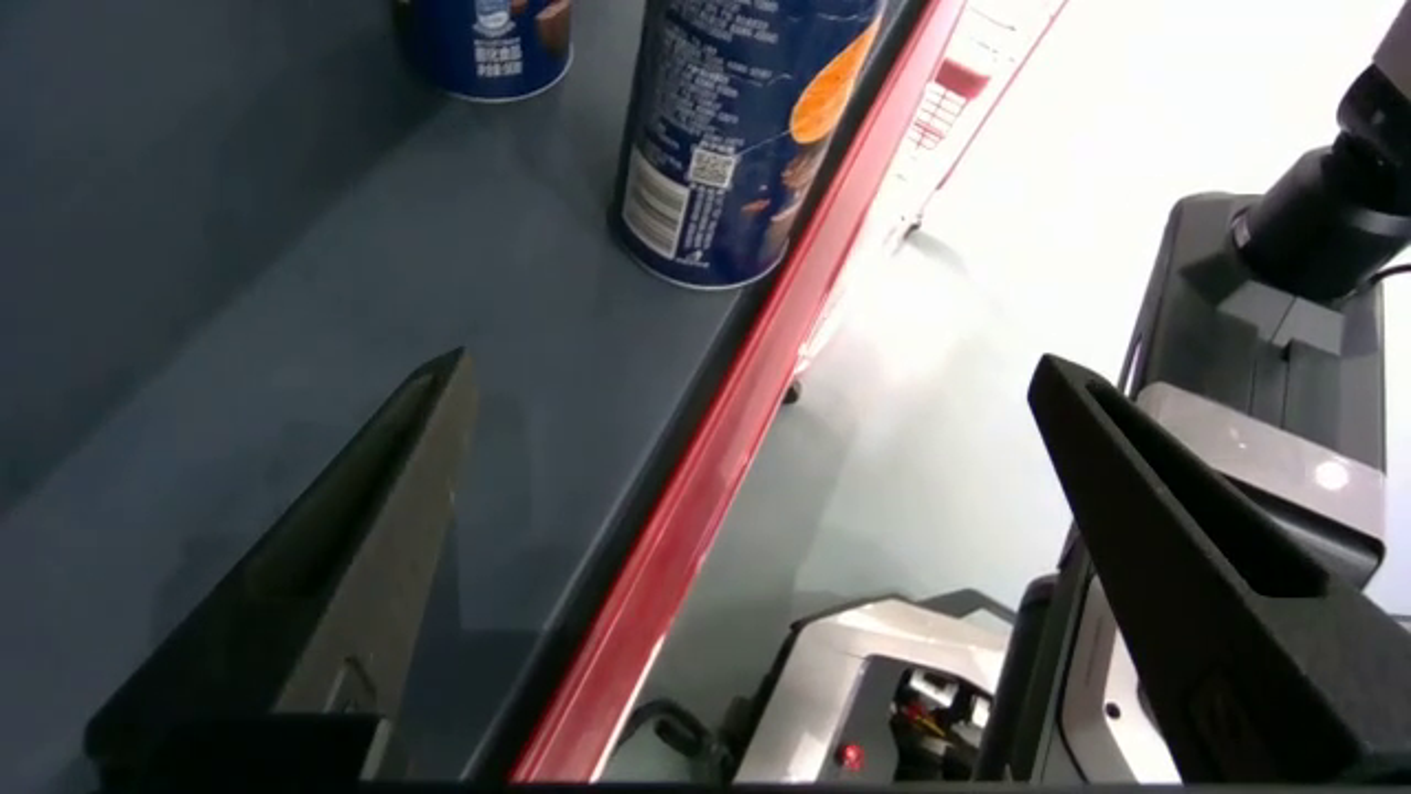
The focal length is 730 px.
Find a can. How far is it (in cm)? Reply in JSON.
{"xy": [746, 62], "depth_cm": 18.3}
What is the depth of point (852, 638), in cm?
94.3
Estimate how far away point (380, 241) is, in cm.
24.4
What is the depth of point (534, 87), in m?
0.279
